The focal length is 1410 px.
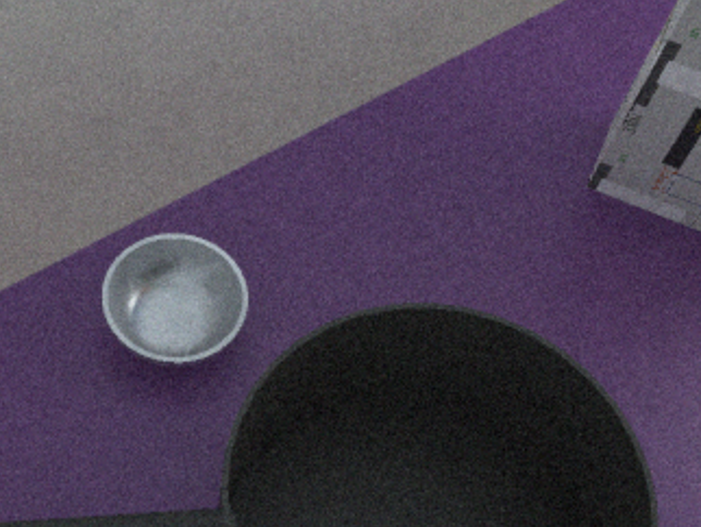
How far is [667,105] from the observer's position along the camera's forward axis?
80.7cm

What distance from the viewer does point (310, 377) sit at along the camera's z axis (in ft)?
2.358

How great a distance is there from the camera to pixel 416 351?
2.399 feet

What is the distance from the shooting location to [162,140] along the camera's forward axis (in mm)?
1157

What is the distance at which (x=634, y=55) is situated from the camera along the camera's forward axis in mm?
944

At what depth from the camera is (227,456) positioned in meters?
0.638

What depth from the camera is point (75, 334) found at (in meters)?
0.785

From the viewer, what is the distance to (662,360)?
834 millimetres

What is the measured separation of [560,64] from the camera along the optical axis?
36.71 inches
